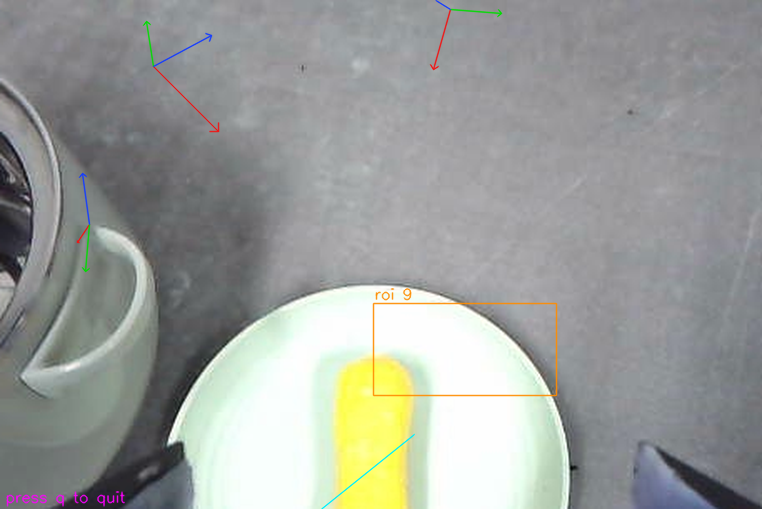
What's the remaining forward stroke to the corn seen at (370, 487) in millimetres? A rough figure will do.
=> 182 millimeters more.
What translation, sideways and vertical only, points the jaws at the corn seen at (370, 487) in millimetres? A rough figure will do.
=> Move the gripper 19 millimeters left and 129 millimeters down.
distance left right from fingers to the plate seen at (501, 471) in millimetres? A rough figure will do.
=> My estimate is 45 millimeters right.
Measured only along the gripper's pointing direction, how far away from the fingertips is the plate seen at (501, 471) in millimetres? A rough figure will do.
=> About 215 millimeters, forward only.
